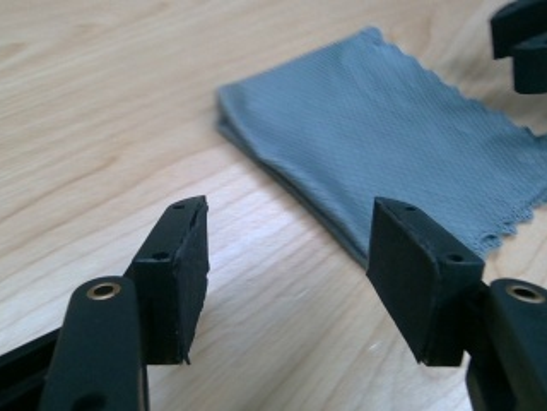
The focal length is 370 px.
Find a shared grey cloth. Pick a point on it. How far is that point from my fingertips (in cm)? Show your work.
Where the fingertips would meet: at (284, 230), depth ≈ 11.4 cm
Shared grey cloth: at (349, 120), depth ≈ 16.9 cm
Ahead = object depth - fingertip depth = 16.9 - 11.4 = 5.5 cm
Right of the fingertips ≈ 3.4 cm
Down from the fingertips ≈ -4.6 cm
Straight-line distance = √(ahead² + right² + down²) = √(5.5² + 3.4² + (-4.6)²) = 7.9 cm
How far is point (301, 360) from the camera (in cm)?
10.9
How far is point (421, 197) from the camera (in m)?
0.148
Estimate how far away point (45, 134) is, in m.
0.151
